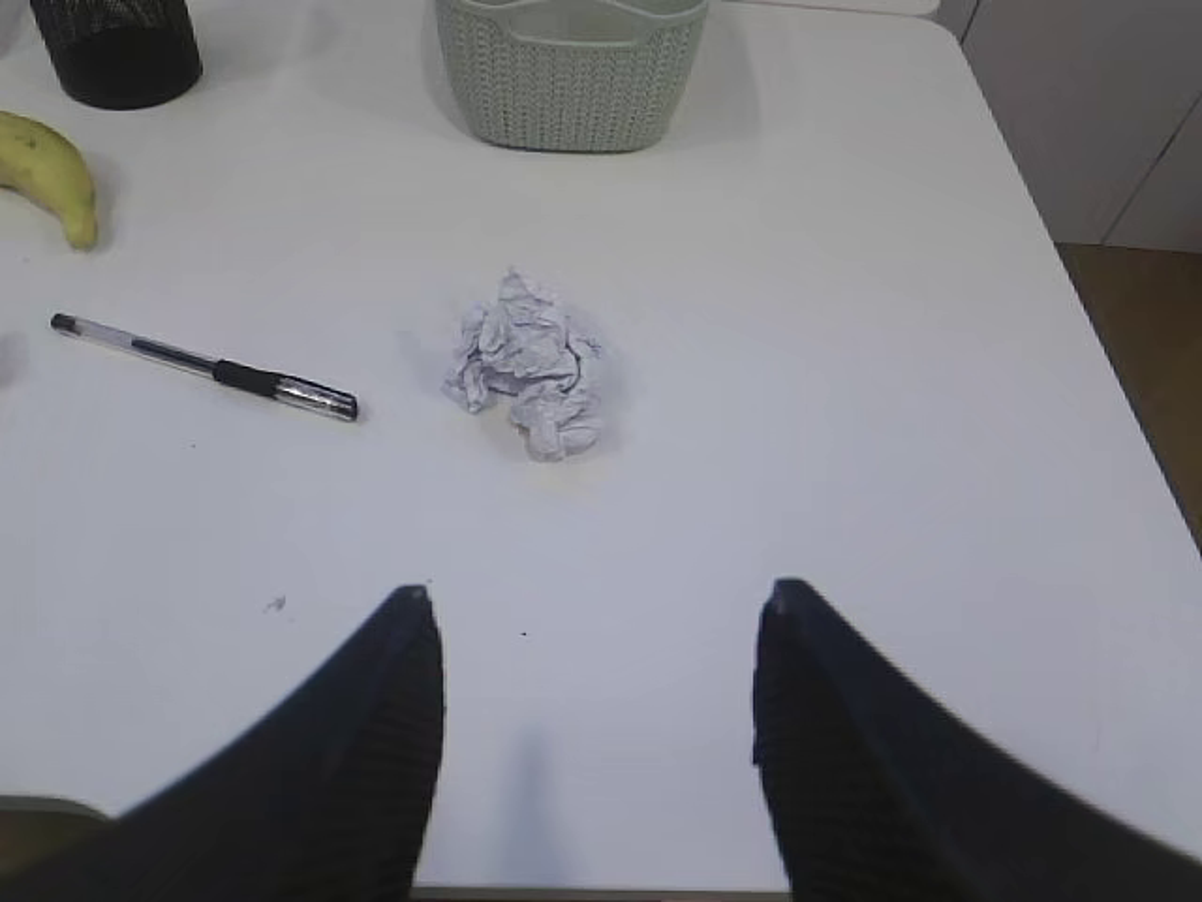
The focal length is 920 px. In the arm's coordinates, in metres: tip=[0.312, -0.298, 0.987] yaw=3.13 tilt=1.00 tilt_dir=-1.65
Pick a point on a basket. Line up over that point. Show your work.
Basket: pixel (586, 76)
Spot straight below the gripper: (521, 852)
Gap right in the image ≈ 0.025 m
Gap up in the image ≈ 0.377 m
Image right, in the arm's axes = (cos(yaw), sin(yaw)) = (cos(3.13), sin(3.13)) = (-1.000, 0.012)
Image up, in the arm's axes = (-sin(yaw), cos(yaw)) = (-0.012, -1.000)
Move = gap right × image right + gap up × image up = 0.025 × (-1.000, 0.012) + 0.377 × (-0.012, -1.000) = (-0.030, -0.377) m
Goal = tip + move = (0.312, -0.298) + (-0.030, -0.377) = (0.282, -0.675) m
Length of the move = √((-0.030)² + (-0.377)²) = 0.378 m
Lined up to begin with (within 0.02 m)? 0.378 ≥ 0.02, so no
